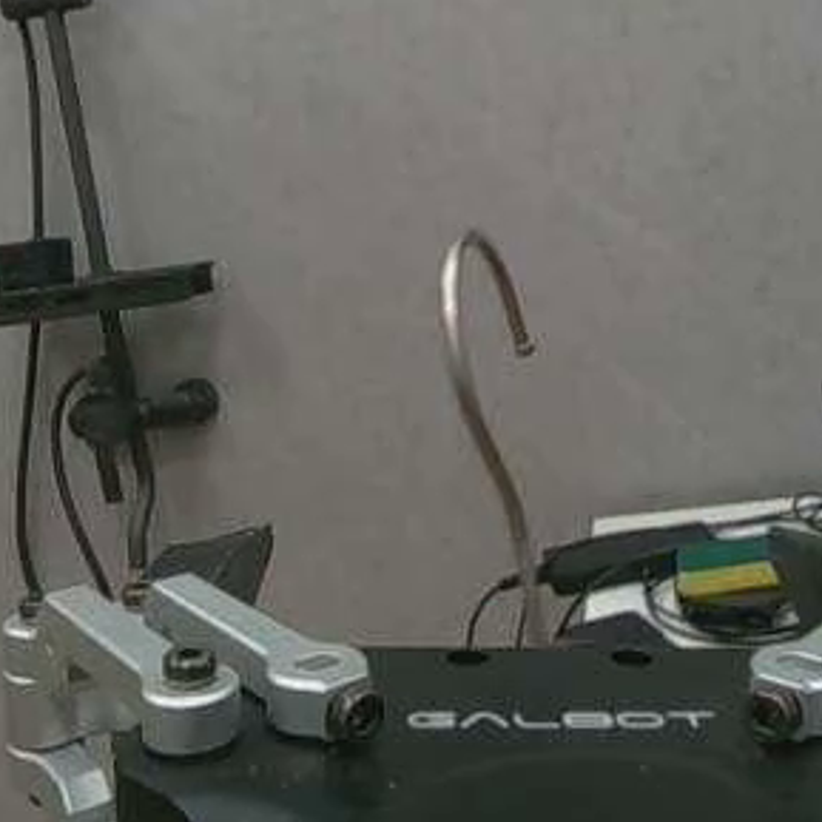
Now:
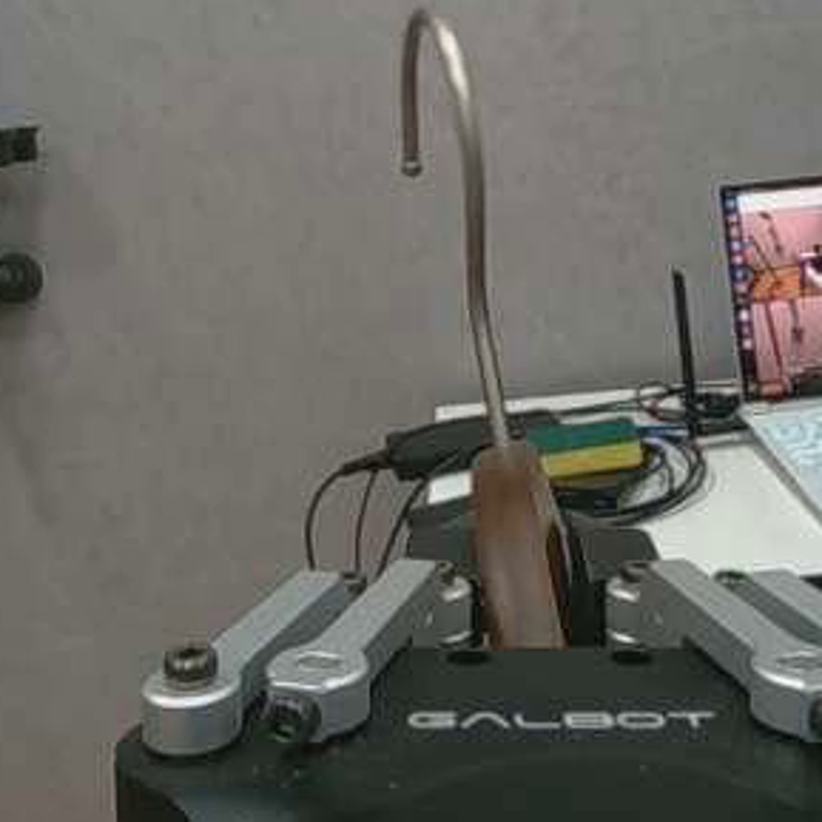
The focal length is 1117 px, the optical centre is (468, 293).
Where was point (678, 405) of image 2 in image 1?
out of view
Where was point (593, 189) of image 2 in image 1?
[741, 299]
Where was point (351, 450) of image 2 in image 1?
[509, 565]
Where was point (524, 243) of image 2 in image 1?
[675, 354]
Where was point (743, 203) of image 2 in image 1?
out of view
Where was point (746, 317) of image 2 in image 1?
out of view
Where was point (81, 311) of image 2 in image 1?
[254, 431]
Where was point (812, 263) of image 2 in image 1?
out of view
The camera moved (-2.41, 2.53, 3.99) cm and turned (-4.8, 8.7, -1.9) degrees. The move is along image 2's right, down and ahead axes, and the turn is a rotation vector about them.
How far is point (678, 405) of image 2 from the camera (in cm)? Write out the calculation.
Match in image 1: out of view, so can't triangulate
Depth by eye ≈ 124.5 cm
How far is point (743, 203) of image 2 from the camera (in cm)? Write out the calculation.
Match in image 1: out of view, so can't triangulate
Depth by eye ≈ 114.5 cm
